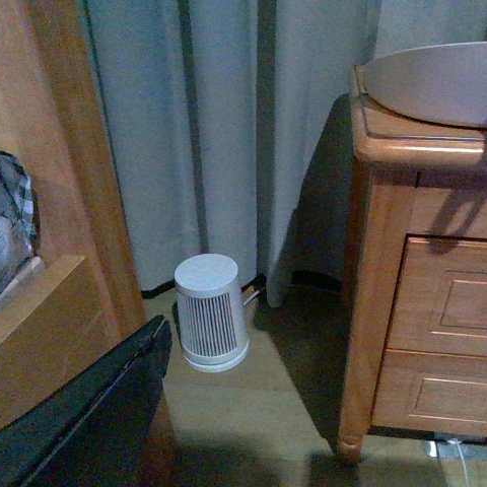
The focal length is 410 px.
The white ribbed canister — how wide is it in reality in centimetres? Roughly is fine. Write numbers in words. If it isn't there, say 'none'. twelve centimetres
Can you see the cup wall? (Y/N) N
